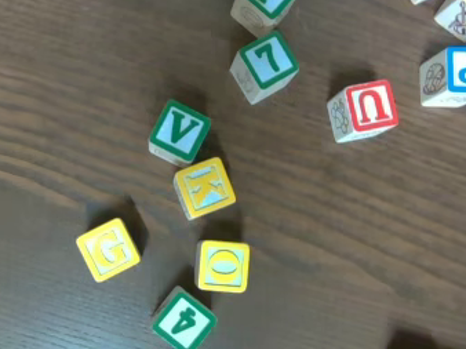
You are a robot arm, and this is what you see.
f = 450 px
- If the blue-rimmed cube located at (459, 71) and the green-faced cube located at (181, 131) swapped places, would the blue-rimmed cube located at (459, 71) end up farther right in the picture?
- No.
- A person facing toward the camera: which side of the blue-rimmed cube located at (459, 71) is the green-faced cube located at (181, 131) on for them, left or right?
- Right.
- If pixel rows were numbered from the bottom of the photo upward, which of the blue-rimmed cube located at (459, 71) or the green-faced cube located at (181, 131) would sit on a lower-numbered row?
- The green-faced cube.
